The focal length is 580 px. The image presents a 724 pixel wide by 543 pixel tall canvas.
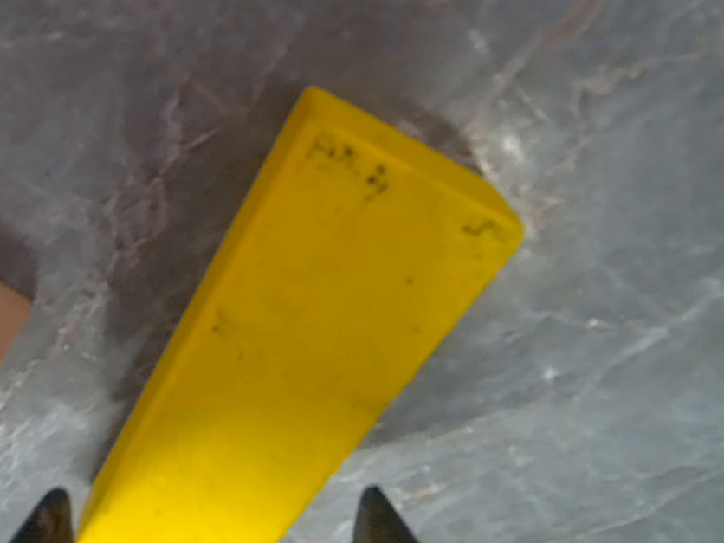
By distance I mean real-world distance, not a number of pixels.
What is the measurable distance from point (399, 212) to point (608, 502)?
7.8cm

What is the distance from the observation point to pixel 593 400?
11.2 centimetres

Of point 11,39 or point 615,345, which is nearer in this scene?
point 11,39

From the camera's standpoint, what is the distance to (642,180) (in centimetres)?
9.2

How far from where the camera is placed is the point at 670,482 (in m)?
0.123

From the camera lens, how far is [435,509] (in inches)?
4.86

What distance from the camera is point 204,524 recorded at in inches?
3.88

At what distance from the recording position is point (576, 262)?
0.320 ft

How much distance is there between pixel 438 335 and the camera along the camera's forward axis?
84 mm

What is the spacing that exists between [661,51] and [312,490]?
0.244 feet

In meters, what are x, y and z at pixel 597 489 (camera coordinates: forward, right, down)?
(0.123, 0.039, 0.035)

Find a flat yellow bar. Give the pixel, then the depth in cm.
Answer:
(300,354), 8.3 cm

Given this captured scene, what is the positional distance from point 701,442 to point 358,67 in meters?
0.084

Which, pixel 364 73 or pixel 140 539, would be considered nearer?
pixel 364 73

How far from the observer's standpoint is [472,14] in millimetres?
76

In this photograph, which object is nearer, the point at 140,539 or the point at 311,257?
the point at 311,257

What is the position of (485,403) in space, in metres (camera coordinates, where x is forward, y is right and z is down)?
(0.111, 0.019, 0.020)
